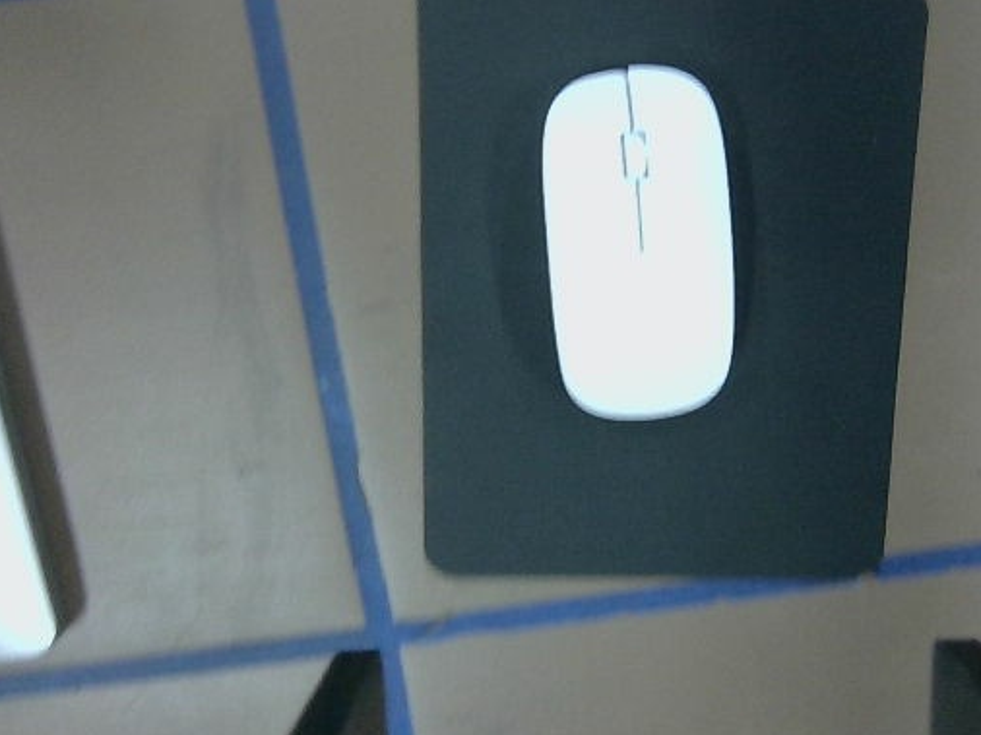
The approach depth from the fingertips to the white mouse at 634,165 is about 5.8 inches.
